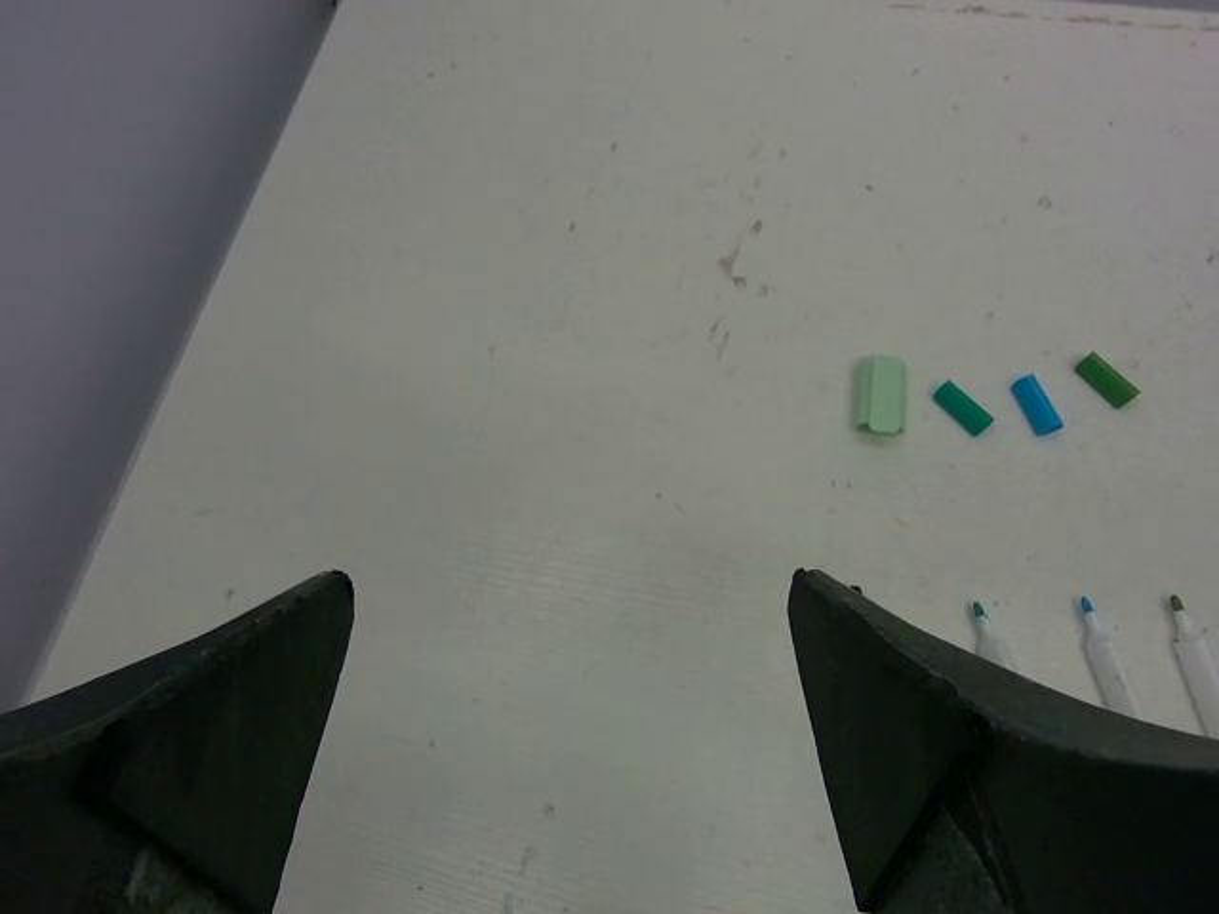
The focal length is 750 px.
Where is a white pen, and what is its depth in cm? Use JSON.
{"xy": [1107, 665], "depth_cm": 33.2}
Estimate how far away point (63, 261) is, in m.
0.38
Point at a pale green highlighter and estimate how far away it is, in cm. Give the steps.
Pixel: (879, 414)
Opposite edges: (854, 395), (905, 395)
Size in pixels = 905 - 854 = 51 px
Physical size ≈ 2.5 cm
Depth = focal length · physical size / size in pixels = 750 · 2.5 / 51 = 36.8 cm
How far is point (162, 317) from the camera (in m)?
0.45
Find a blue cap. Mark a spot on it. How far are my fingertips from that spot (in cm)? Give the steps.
Where the fingertips would meet: at (580, 585), depth ≈ 14.8 cm
Blue cap: at (1042, 417), depth ≈ 36.9 cm
Ahead = object depth - fingertip depth = 36.9 - 14.8 = 22.1 cm
Right of the fingertips ≈ 21.9 cm
Down from the fingertips ≈ -4.7 cm
Straight-line distance = √(ahead² + right² + down²) = √(22.1² + 21.9² + (-4.7)²) = 31.5 cm
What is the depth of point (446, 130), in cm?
46.6
